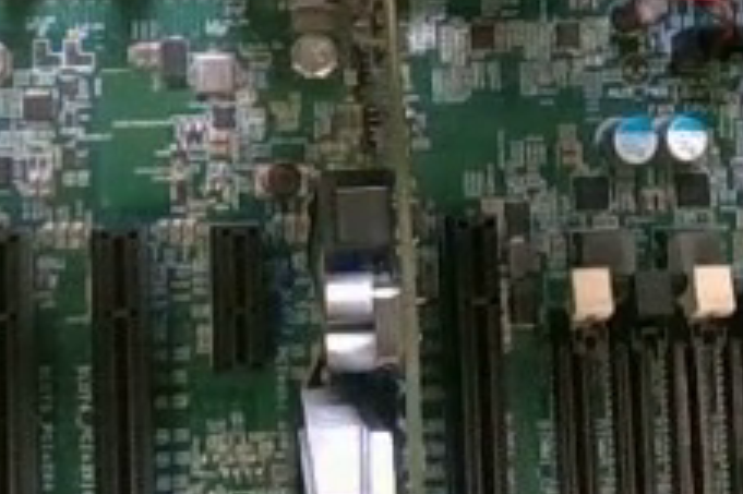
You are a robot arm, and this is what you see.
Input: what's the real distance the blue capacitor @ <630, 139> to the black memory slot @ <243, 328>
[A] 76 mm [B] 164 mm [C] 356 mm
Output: A
